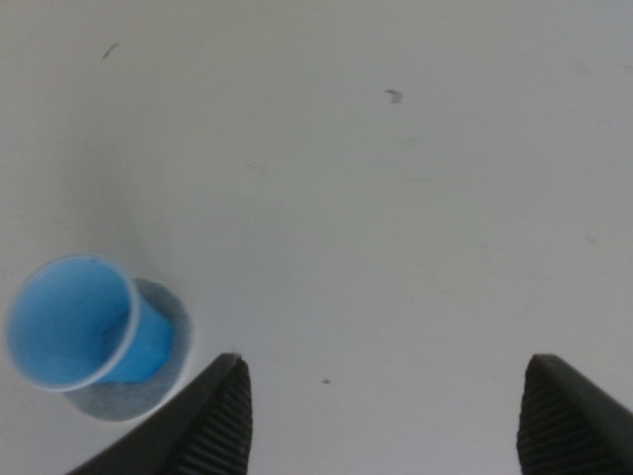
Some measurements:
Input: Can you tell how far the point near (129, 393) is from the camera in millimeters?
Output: 380 mm
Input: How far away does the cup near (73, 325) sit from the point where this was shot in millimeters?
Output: 363 mm
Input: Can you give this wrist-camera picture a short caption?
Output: A blue cup on a pale, lightly marked surface, seen from above a robot gripper.
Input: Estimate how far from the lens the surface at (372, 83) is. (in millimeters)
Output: 437 mm
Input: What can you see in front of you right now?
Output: I see a blue cup over a round grey patch on a pale, marked surface, with two dark gripper fingers at the bottom edge of the view.
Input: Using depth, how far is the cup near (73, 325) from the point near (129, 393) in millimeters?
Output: 56 mm
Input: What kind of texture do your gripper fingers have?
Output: They have a ridged texture.
